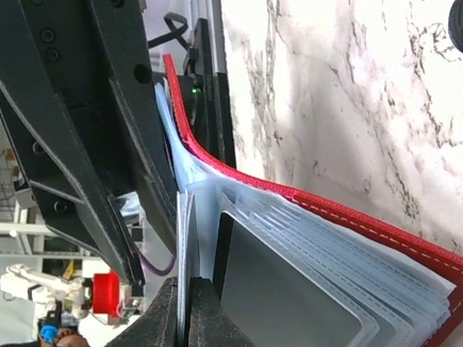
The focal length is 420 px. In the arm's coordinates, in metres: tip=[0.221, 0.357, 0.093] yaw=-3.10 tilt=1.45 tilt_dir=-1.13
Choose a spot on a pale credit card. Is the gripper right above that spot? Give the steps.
Pale credit card: pixel (185, 222)
Where the gripper would land: (379, 291)
Gap right in the image ~ 0.028 m (as if seen from straight overhead; perspective puts the point's pixel left of the landing spot)
Gap up in the image ~ 0.014 m
Image right, in the arm's axes = (cos(yaw), sin(yaw)) = (cos(-3.10), sin(-3.10)) = (-0.999, -0.042)
Image up, in the arm's axes = (-sin(yaw), cos(yaw)) = (0.042, -0.999)
Move = gap right * image right + gap up * image up = 0.028 * (-0.999, -0.042) + 0.014 * (0.042, -0.999) = (-0.027, -0.015) m
New position = tip + move = (0.221, 0.357) + (-0.027, -0.015) = (0.194, 0.342) m
Distance to move = sqrt((-0.027)**2 + (-0.015)**2) = 0.031 m
Lined up (within 0.02 m)? 0.031 >= 0.02, so no
